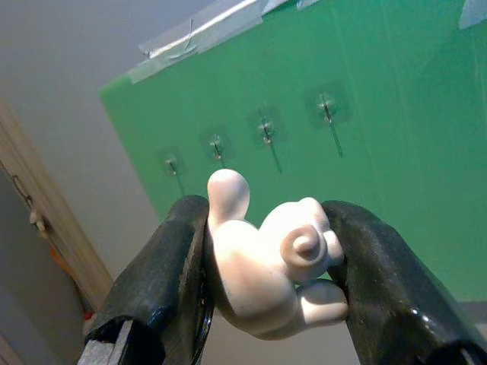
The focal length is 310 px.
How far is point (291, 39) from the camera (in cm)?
37.0
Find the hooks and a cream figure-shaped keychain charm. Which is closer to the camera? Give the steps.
Hooks: pixel (264, 131), depth ≈ 43.0 cm
Cream figure-shaped keychain charm: pixel (262, 278), depth ≈ 7.1 cm
Comparison: 7.1 < 43.0
Closer to the camera: cream figure-shaped keychain charm
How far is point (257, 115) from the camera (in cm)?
42.5
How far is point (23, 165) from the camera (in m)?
0.932
